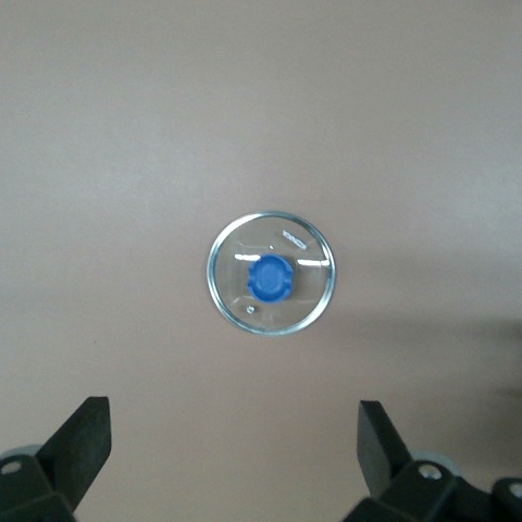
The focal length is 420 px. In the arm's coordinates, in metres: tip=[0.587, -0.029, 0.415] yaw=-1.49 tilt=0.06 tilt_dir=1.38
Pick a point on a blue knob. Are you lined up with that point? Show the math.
Blue knob: pixel (271, 274)
Going straight down, the gripper lands at: (269, 294)
Gap right in the image: about 0.003 m
Gap up in the image: about 0.026 m
Image right, in the arm's axes = (cos(yaw), sin(yaw)) = (cos(-1.49), sin(-1.49)) = (0.081, -0.997)
Image up, in the arm's axes = (-sin(yaw), cos(yaw)) = (0.997, 0.081)
Move = gap right * image right + gap up * image up = 0.003 * (0.081, -0.997) + 0.026 * (0.997, 0.081) = (0.026, -0.001) m
Goal = tip + move = (0.587, -0.029) + (0.026, -0.001) = (0.613, -0.030) m
Length of the move = sqrt(0.026^2 + (-0.001)^2) = 0.026 m
Lined up (within 0.02 m)? 0.026 >= 0.02, so no
